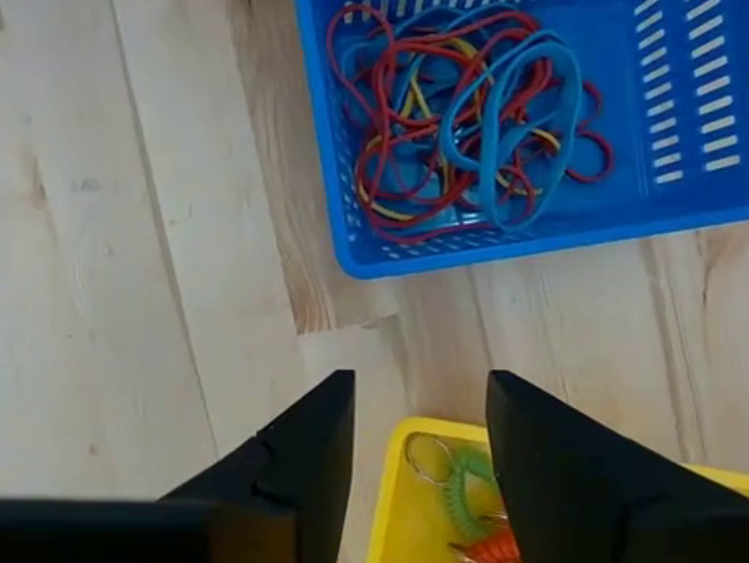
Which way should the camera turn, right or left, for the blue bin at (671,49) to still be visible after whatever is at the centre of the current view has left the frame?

Right.

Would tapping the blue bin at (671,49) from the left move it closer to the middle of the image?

No.

